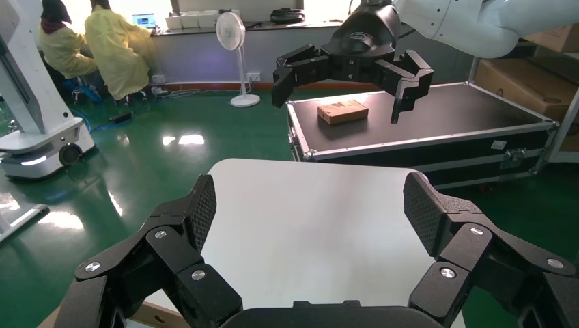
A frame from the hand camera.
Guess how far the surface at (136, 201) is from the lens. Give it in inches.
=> 73.8
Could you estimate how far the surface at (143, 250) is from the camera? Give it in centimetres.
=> 10.6
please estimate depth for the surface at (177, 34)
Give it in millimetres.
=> 3254
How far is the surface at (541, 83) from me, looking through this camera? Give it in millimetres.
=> 1830
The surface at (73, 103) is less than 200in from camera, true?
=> yep
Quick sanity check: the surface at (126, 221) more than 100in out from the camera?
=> nope
